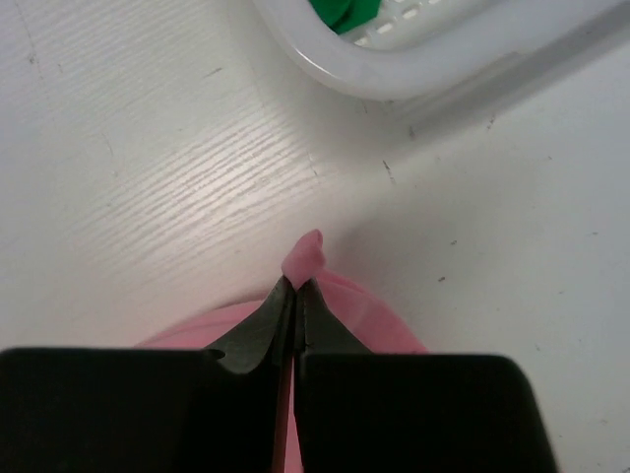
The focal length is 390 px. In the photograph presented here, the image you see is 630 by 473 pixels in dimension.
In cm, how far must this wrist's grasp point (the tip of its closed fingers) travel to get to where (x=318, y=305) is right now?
3.9

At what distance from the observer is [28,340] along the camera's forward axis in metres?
0.218

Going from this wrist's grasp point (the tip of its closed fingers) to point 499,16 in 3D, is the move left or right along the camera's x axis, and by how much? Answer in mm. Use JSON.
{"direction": "right", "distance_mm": 61}

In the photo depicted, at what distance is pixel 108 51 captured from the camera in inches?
8.06

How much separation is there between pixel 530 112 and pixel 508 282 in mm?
98

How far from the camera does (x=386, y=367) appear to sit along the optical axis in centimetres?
3.3

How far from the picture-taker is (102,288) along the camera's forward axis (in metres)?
0.216

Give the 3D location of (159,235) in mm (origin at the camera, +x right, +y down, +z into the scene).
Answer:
(-87, -4, 215)

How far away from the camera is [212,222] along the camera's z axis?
215mm

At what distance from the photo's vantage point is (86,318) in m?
0.218

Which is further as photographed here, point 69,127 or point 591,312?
point 591,312

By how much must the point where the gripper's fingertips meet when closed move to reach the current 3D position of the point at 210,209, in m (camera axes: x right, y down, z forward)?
(-0.052, -0.035, 0.065)

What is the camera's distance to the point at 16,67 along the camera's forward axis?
20.4 centimetres

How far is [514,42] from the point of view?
0.368ft

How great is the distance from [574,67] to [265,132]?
0.178m

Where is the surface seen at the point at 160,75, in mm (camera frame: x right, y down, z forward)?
(-84, -90, 207)

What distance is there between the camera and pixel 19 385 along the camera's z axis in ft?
0.105

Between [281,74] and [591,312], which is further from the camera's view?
[591,312]

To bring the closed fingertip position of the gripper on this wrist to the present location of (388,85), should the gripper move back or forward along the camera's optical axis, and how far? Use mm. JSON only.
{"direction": "back", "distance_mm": 38}

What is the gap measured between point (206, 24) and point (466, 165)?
16.2 centimetres

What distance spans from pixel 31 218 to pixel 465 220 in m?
0.244

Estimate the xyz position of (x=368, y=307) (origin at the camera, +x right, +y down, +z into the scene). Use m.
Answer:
(0.030, 0.037, 0.220)

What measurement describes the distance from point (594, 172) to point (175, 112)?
0.788 feet

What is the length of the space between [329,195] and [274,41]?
0.290ft
